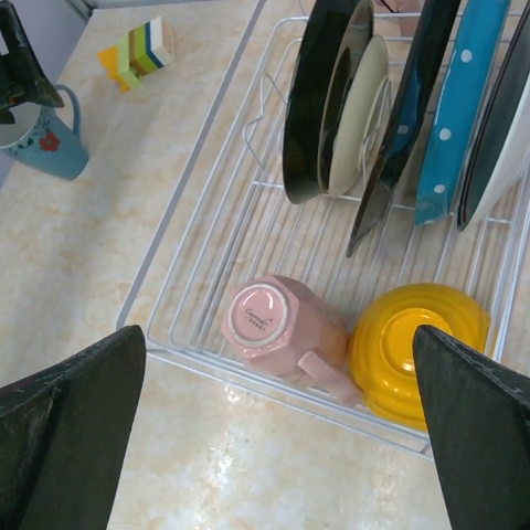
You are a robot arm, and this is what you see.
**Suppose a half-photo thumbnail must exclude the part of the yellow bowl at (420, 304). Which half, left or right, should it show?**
Left

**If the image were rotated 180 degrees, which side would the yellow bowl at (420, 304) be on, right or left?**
Left

